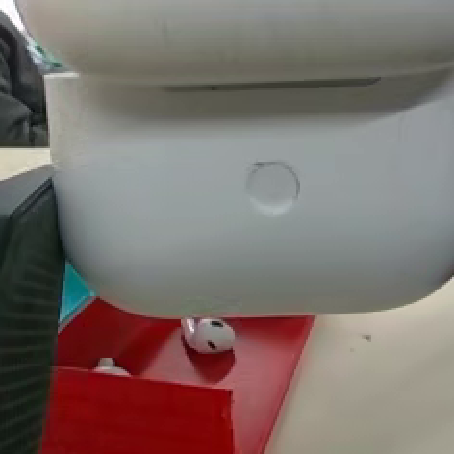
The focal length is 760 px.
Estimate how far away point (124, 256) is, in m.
0.09
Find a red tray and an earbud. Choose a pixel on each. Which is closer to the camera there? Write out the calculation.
Red tray: pixel (187, 420), depth ≈ 23.2 cm
Earbud: pixel (208, 335), depth ≈ 31.7 cm
Compare the depths: 23.2 < 31.7
Closer: red tray
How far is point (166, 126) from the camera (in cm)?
8.3
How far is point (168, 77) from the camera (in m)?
0.08
